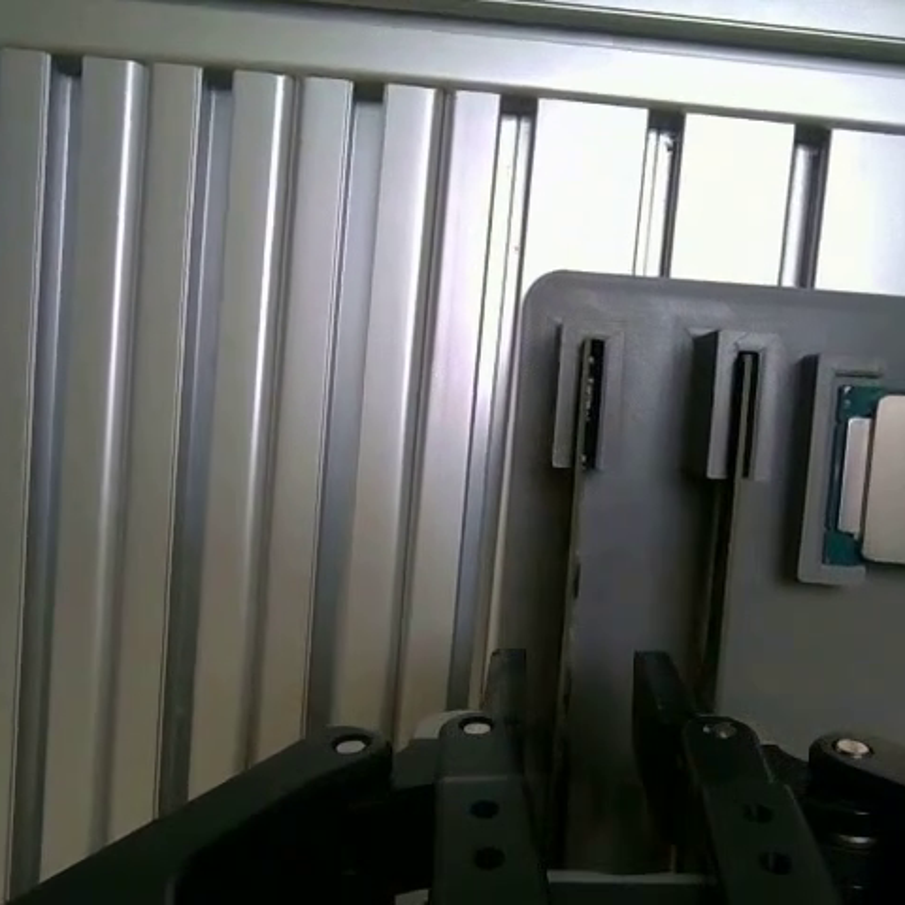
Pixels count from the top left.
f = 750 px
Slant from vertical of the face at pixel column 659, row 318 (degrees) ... 89
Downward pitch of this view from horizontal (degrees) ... 85
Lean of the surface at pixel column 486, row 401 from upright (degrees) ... 90
